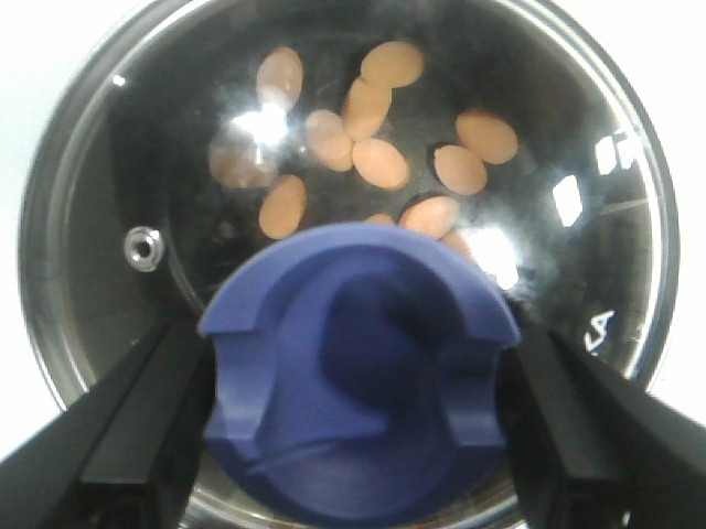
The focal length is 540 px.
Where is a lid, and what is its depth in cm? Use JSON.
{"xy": [513, 151], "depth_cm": 22.2}
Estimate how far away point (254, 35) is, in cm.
19.9
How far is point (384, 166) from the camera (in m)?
0.220
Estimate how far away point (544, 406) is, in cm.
8.7
